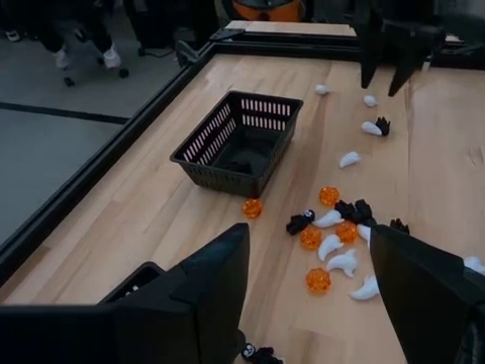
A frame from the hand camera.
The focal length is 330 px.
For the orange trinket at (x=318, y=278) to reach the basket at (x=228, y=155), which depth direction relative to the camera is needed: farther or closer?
farther

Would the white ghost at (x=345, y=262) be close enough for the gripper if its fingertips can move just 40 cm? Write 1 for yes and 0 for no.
1

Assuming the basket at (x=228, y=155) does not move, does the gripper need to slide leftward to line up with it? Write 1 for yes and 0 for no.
1

